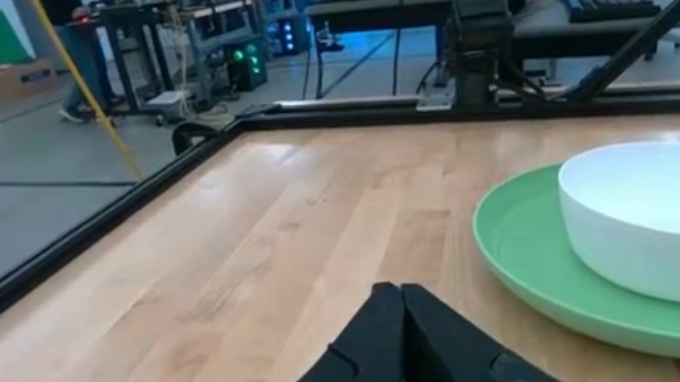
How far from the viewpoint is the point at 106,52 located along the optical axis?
4.559 meters

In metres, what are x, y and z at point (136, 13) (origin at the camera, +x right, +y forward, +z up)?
(-1.560, 4.027, 1.359)

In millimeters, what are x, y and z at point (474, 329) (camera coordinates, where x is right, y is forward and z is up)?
(22, 80, -22)

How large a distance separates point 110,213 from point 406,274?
34.9 cm

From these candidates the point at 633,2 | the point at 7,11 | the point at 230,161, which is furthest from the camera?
the point at 7,11

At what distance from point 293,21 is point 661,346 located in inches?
216.91

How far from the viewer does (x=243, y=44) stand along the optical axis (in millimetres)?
4821

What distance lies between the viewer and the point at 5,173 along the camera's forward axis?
3685 mm

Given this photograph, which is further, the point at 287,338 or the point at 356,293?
the point at 356,293

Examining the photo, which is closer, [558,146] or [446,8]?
[558,146]

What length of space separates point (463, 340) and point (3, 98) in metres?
6.634

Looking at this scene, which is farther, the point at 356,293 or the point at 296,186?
the point at 296,186

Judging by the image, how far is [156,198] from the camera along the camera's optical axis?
619mm

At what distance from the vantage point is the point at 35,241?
2569 mm

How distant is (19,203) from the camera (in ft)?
10.169

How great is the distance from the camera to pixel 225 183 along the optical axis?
2.102ft

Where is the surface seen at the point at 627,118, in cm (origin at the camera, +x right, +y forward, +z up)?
(38.5, 67.3, 9.7)

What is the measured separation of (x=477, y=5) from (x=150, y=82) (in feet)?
14.994

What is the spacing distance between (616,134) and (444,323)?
64.3 centimetres

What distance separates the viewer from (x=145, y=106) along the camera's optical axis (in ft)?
14.916

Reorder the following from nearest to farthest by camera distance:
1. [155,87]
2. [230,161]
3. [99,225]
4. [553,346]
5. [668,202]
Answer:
[553,346]
[668,202]
[99,225]
[230,161]
[155,87]

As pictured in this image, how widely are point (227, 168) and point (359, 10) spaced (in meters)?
0.653

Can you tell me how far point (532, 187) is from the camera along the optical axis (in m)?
0.435
